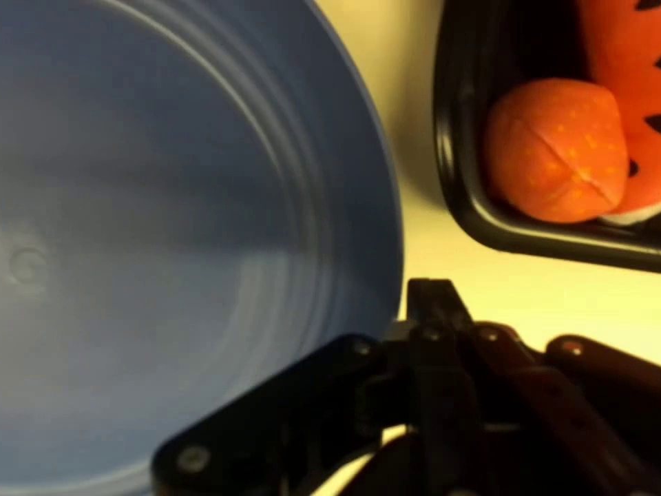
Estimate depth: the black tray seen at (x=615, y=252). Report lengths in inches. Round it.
Depth: 8 in.
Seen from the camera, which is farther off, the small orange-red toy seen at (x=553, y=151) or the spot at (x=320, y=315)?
The spot at (x=320, y=315) is farther.
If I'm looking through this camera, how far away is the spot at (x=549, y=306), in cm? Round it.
23 cm.
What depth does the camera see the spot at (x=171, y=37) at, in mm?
I'd estimate 167 mm.
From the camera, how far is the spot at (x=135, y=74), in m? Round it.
I'd say 0.17 m.
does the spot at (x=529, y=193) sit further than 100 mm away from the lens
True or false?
true
